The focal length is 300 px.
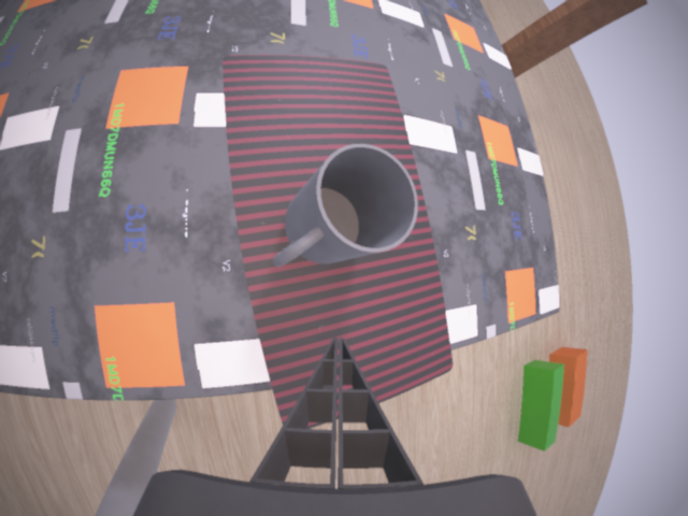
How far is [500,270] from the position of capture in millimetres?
439

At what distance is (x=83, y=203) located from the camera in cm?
23.0

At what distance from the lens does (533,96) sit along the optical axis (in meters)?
1.999

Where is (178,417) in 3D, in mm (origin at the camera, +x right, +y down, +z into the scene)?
(-591, 571, 870)

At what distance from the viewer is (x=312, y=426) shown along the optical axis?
303 mm

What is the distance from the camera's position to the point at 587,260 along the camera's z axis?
2058 millimetres

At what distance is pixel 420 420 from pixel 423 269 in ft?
3.850

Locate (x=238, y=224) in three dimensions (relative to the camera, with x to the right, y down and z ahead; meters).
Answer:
(-0.108, -0.035, 0.295)

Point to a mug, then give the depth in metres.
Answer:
[353, 205], 0.341 metres

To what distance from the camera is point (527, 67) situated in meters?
1.193

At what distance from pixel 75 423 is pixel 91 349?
3.373 ft

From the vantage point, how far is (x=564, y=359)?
61.95 inches

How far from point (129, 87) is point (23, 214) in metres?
0.191

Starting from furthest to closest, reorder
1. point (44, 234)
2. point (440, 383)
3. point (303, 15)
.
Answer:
1. point (440, 383)
2. point (303, 15)
3. point (44, 234)

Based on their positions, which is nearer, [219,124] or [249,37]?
[219,124]

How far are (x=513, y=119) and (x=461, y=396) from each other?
1318 millimetres

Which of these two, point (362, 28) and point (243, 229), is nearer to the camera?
point (243, 229)

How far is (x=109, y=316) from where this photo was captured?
23.4cm
